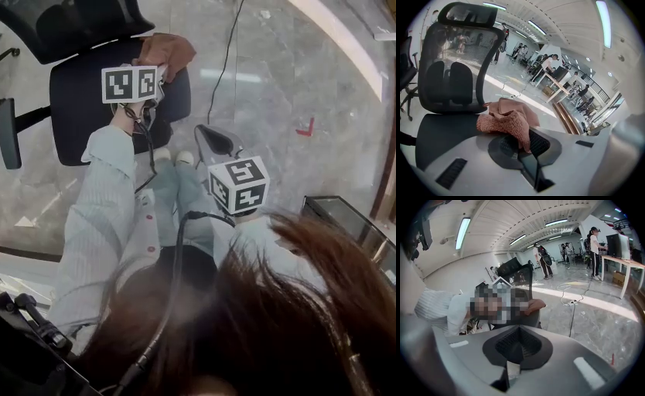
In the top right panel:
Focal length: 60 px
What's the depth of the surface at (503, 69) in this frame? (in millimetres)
approx. 2104 mm
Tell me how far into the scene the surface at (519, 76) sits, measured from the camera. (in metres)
approx. 2.356 m
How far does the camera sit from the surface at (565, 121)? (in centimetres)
approx. 161.4 cm
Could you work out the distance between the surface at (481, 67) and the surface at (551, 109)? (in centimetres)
approx. 208.1 cm
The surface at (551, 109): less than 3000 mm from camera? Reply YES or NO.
YES
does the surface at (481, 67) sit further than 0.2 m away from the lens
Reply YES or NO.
YES
